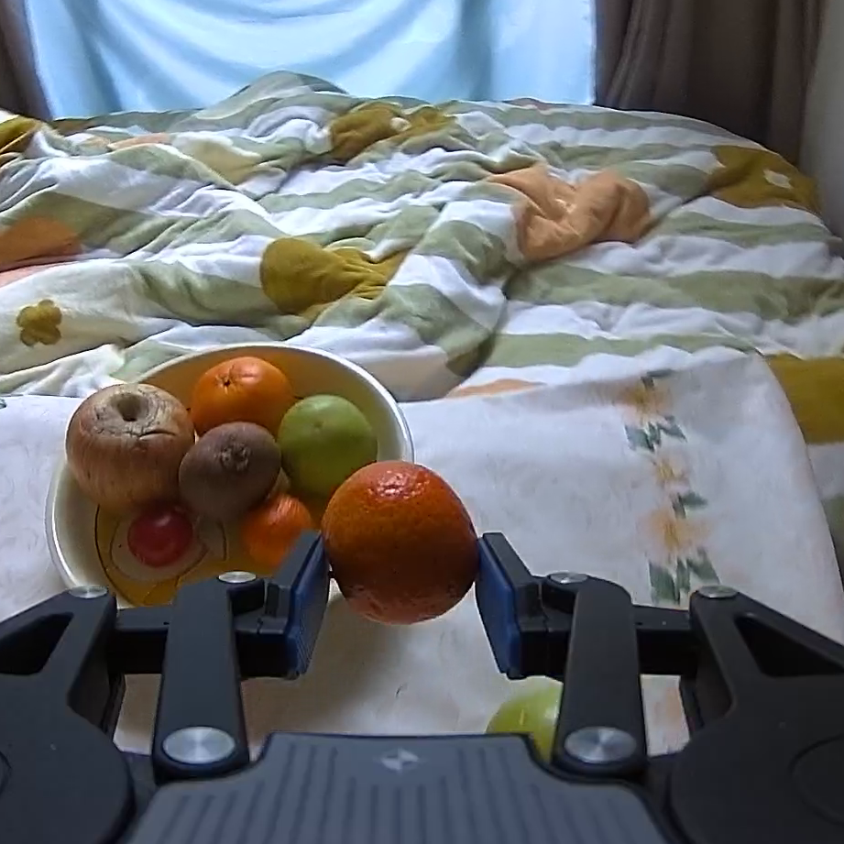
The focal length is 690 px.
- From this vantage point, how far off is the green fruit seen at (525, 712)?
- 227 mm.
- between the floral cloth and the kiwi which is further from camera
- The floral cloth.
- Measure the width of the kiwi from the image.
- 52 mm.
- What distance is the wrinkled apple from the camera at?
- 312 mm.
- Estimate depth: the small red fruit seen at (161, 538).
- 318 mm.
